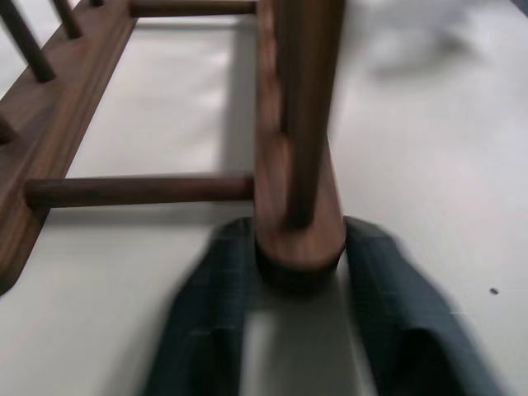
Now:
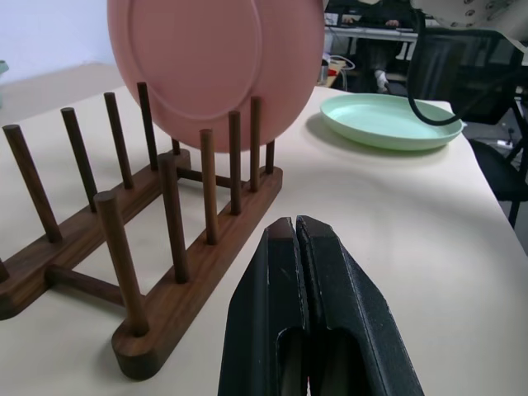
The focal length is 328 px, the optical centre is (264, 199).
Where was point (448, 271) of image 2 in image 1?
[475, 81]
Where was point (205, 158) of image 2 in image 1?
out of view
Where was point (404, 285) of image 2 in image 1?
[430, 103]
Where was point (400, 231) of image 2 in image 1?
[406, 43]
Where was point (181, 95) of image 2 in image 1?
out of view
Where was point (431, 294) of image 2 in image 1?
[464, 108]
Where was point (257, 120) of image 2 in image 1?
out of view
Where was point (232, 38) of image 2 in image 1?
out of view
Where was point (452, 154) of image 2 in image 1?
out of view
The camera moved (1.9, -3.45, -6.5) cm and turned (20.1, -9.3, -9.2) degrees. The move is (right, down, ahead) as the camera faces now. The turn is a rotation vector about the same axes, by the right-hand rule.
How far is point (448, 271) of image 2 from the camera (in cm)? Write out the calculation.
Match in image 1: (475, 81)
Lens distortion: small
With the camera's turn undone = (475, 81) rotated by (-20.1, 9.3, 9.2) degrees = (556, 235)
Disparity in x = 556 - 448 = 108 px
Pixels from centre = 556 - 264 = 292 px
Depth = (focal length × move right - pixels from centre × move ahead) / disparity = (328 × 1.9 - 292 × (-6.5)) / 108 = (623.2 - (-1898)) / 108 = 2521.2 / 108 = 23.3 cm
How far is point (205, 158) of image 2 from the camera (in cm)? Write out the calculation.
Match in image 1: out of view, so can't triangulate
Estimated depth ≈ 18.9 cm
